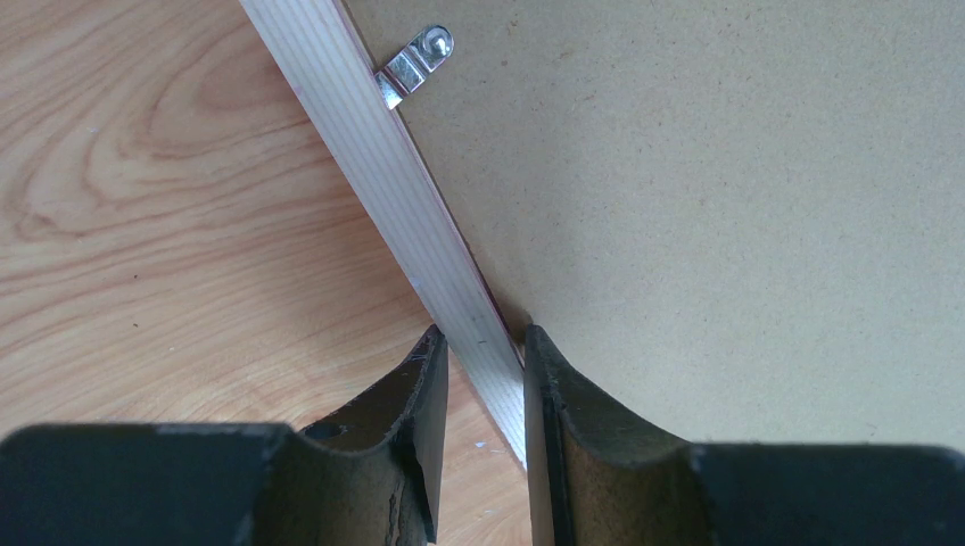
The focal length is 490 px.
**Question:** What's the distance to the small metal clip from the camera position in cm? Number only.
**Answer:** 11.1

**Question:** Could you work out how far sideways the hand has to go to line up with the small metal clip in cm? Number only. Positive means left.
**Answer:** +1.5

